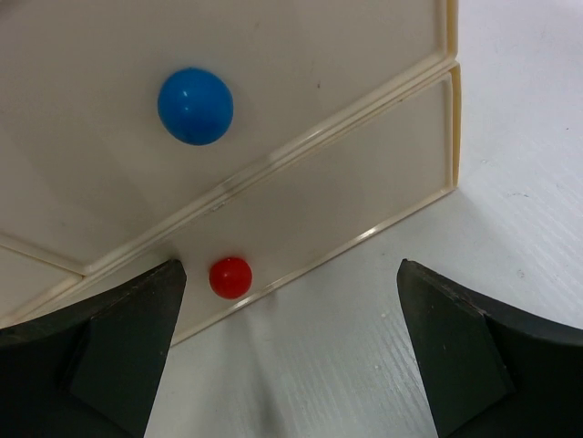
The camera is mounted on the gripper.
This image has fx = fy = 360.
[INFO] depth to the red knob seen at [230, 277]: 152mm
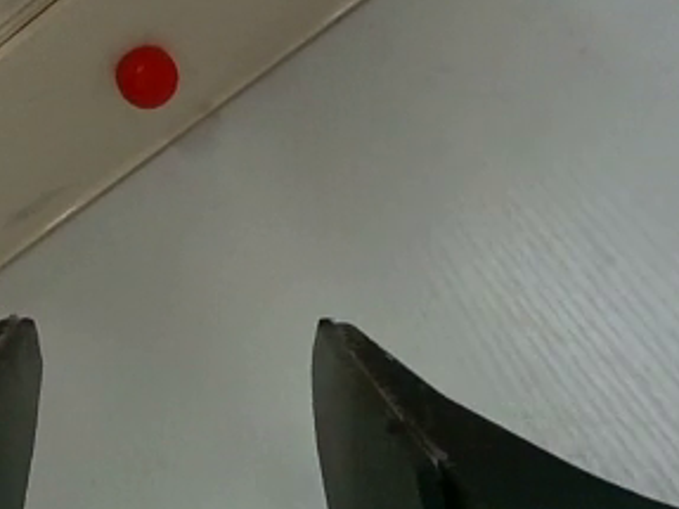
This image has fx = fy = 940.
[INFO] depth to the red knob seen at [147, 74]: 267mm
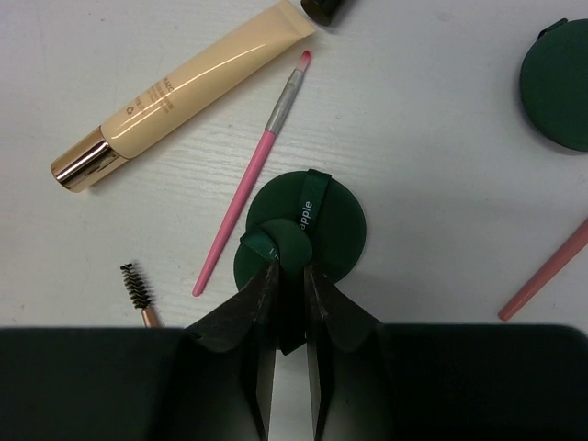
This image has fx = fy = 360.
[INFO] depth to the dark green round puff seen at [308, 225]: 147mm
